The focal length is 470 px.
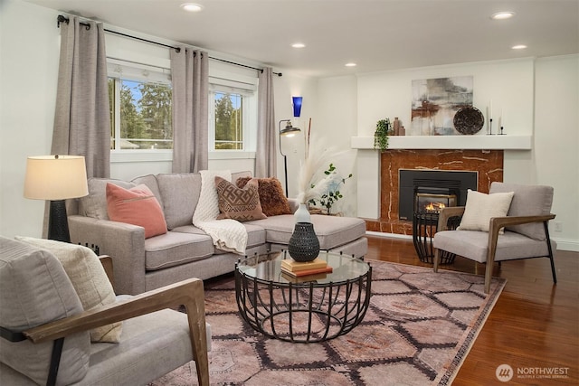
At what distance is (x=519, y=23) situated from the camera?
393 cm

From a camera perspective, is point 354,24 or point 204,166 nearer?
point 354,24

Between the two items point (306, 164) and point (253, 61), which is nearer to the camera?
point (306, 164)

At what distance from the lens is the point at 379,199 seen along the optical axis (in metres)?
6.61

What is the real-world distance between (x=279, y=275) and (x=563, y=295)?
2.44 metres

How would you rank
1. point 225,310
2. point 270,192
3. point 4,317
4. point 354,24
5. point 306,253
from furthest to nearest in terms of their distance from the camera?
point 270,192
point 354,24
point 225,310
point 306,253
point 4,317

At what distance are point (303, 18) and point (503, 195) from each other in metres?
2.34

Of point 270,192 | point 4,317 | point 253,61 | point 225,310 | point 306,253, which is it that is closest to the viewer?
point 4,317

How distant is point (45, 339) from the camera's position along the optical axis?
4.75 ft

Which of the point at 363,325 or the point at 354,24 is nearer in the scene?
the point at 363,325

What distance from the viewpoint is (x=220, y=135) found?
18.1 feet

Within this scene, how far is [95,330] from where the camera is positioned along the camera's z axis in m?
1.75

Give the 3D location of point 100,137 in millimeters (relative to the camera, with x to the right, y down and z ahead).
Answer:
(-1554, -455, 3898)

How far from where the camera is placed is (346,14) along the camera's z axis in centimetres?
367

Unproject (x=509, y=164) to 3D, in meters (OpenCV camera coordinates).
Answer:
(2.65, -0.34, 5.69)

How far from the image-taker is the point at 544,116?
5551 millimetres

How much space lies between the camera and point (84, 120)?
3.75 m

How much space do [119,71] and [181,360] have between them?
309 centimetres

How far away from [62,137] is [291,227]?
1973 mm

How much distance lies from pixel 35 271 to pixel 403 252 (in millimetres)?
4337

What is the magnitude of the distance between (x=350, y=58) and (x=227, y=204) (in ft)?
7.72

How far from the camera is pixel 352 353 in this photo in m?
2.64

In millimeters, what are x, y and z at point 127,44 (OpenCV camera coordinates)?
(-1439, -1315, 4195)
